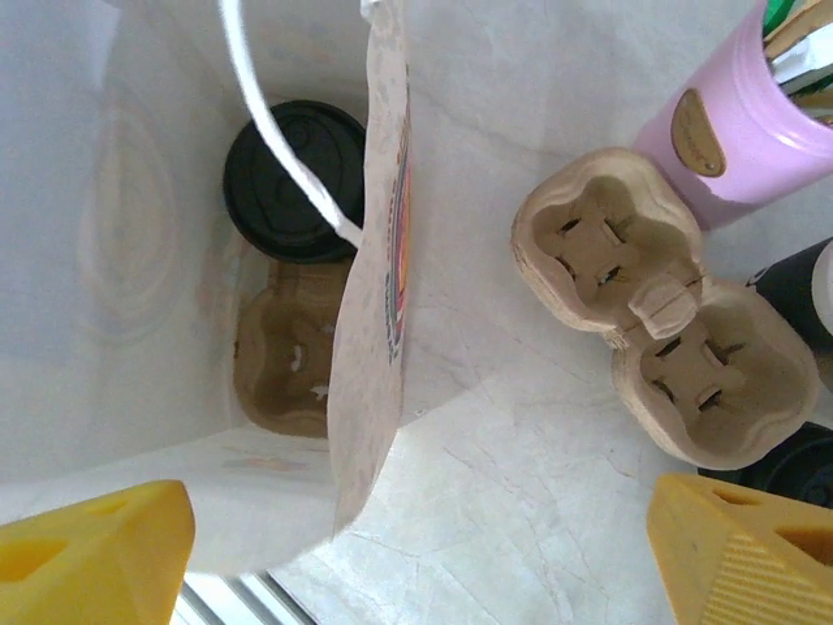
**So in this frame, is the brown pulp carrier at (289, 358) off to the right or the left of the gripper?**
left

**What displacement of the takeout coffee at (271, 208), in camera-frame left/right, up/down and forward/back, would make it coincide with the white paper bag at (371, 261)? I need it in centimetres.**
6.2 right / 4.1 down / 13.2 back

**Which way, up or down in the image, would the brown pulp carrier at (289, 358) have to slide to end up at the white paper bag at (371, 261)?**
up

